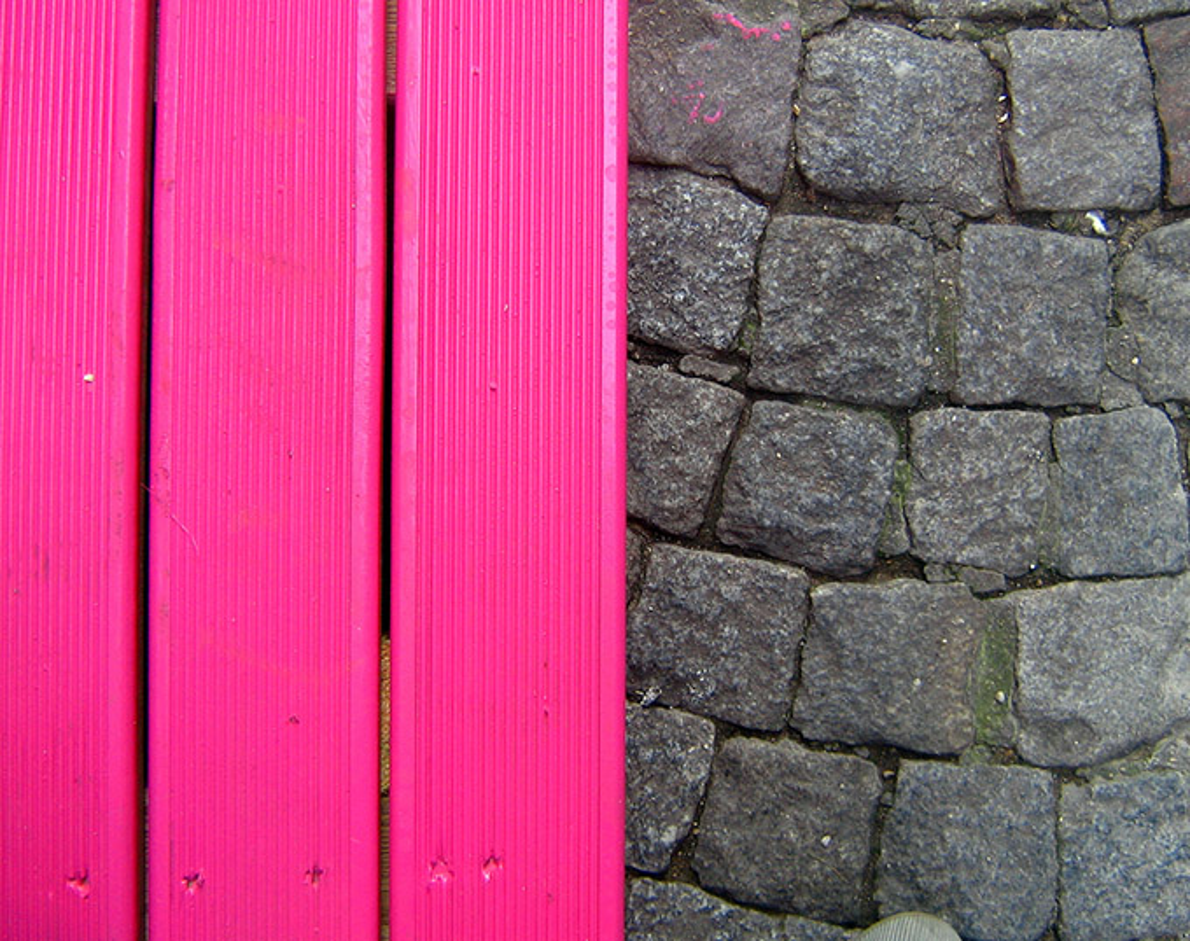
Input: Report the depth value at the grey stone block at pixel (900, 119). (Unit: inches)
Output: around 25.4 inches
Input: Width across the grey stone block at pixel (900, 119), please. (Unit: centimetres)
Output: around 11.5 centimetres
